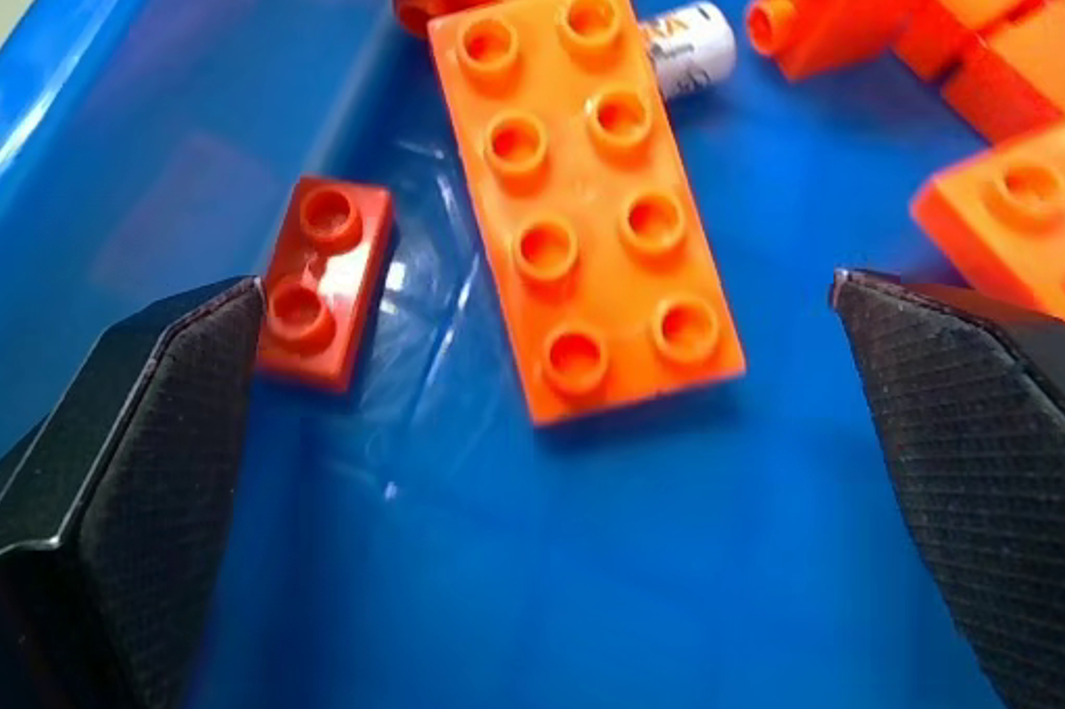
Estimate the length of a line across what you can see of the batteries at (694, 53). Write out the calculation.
Actual size: about 1.3 cm
Edge pixels: (679, 7), (705, 86)
Size in the image = sqrt((705 - 679)^2 + (86 - 7)^2) = 83 px
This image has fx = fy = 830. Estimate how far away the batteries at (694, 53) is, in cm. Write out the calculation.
Depth = focal length * actual size / size in the image = 830 * 1.3 / 83 = 13.0 cm
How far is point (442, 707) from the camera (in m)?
0.100
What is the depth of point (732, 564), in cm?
10.5
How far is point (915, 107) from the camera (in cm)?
13.6
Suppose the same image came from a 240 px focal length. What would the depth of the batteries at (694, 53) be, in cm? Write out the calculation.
Depth = focal length * actual size / size in the image = 240 * 1.3 / 83 = 3.8 cm
